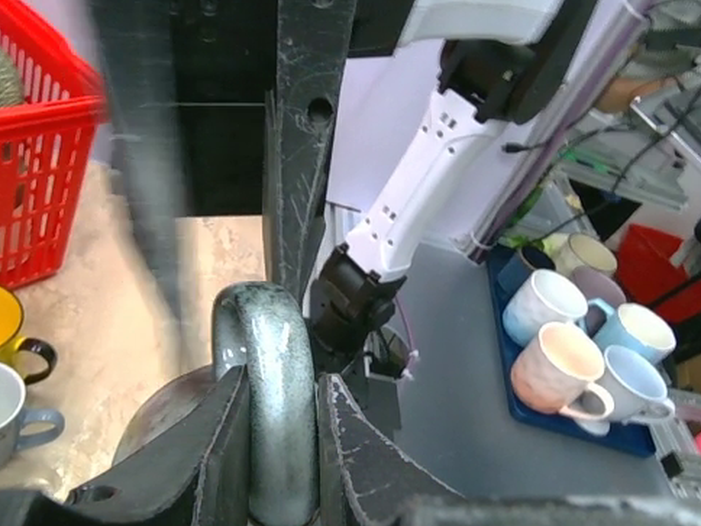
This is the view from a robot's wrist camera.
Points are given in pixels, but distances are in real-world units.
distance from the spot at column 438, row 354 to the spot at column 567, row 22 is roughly 44.8 cm
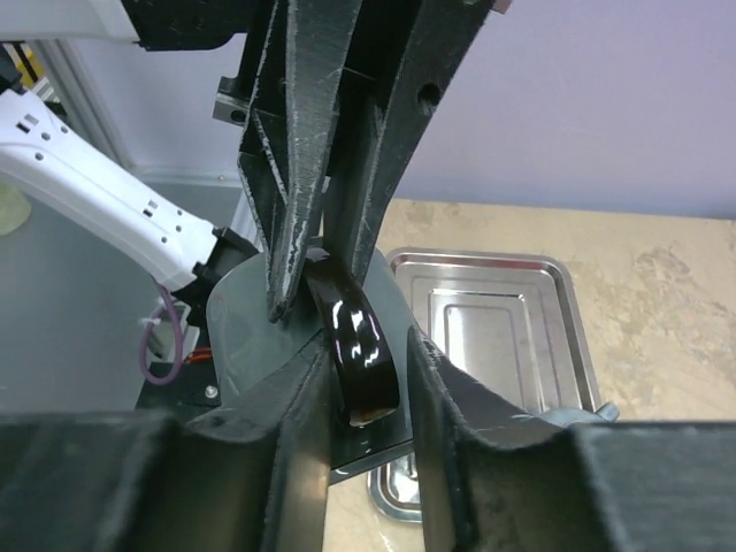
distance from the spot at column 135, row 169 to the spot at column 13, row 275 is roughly 23.4 cm
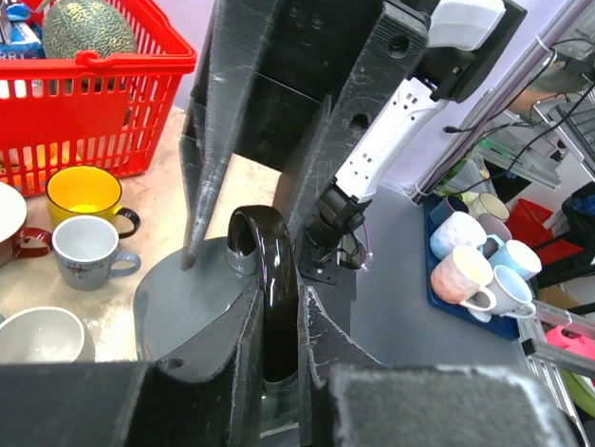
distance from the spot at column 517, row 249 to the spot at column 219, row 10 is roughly 79.1 cm
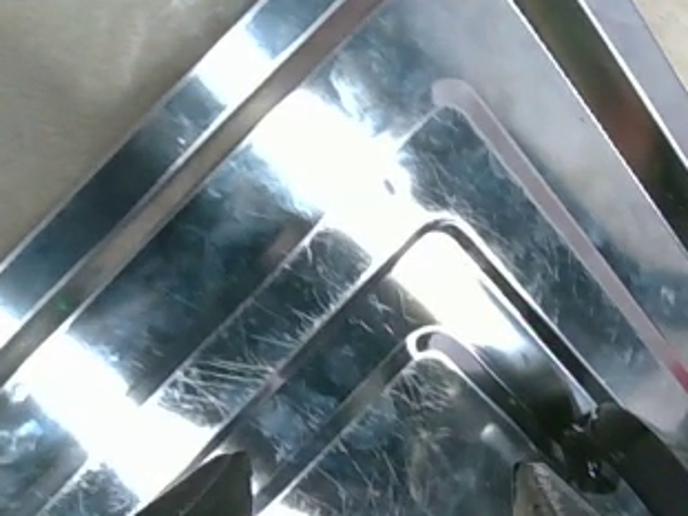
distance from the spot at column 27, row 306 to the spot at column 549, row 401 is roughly 13.9 cm
